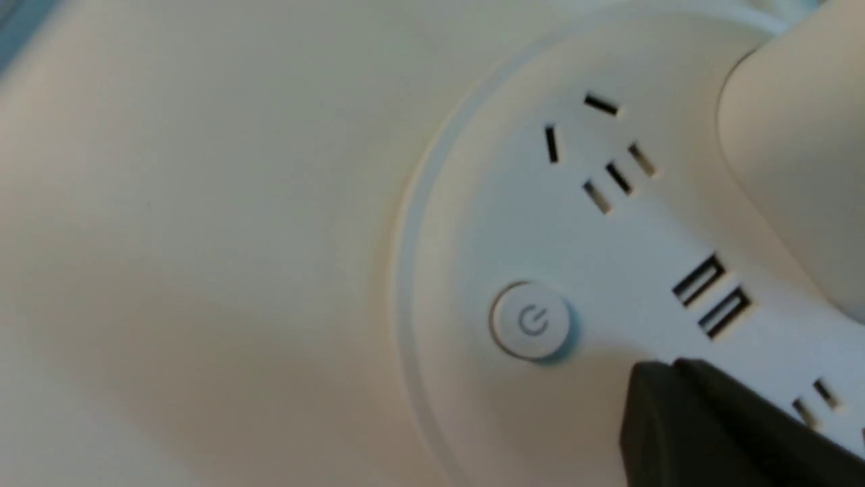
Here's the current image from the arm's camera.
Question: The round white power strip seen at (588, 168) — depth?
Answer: The round white power strip seen at (588, 168) sits about 12.5 centimeters away.

